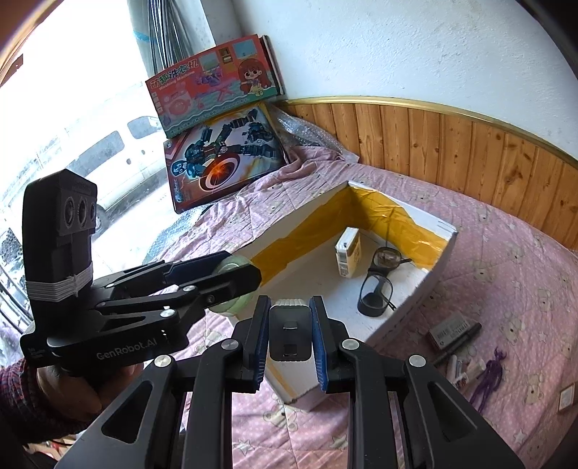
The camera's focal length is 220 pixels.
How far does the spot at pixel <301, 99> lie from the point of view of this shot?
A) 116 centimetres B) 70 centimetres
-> B)
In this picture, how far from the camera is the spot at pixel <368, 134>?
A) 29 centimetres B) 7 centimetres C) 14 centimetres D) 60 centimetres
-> D)
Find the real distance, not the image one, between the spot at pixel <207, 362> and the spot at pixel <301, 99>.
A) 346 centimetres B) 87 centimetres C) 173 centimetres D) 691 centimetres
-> B)
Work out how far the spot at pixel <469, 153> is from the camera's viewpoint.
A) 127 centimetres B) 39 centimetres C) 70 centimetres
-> B)
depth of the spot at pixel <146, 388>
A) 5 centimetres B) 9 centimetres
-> A)
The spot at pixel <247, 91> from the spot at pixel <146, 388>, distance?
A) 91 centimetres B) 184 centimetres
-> A)
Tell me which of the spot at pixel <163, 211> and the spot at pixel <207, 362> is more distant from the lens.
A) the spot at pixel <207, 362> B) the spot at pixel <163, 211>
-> B)
